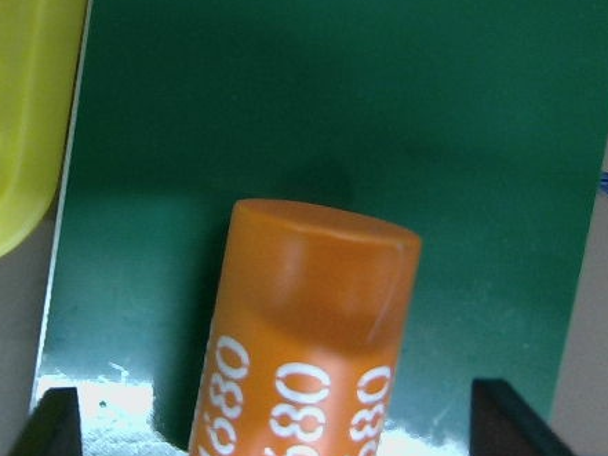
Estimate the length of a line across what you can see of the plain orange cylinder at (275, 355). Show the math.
True span ≈ 4.1 cm
Endpoints: (209, 343), (393, 377)
Apparent span = √((393 - 209)² + (377 - 343)²) = 187 px
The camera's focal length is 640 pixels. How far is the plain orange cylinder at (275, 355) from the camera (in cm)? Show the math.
Depth = focal length · true span / apparent span = 640 · 4.1 / 187 = 14.0 cm
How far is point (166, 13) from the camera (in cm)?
16.0
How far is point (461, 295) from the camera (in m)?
0.177
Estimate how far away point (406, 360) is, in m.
0.176
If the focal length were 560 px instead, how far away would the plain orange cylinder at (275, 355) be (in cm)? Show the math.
Depth = focal length · true span / apparent span = 560 · 4.1 / 187 = 12.3 cm
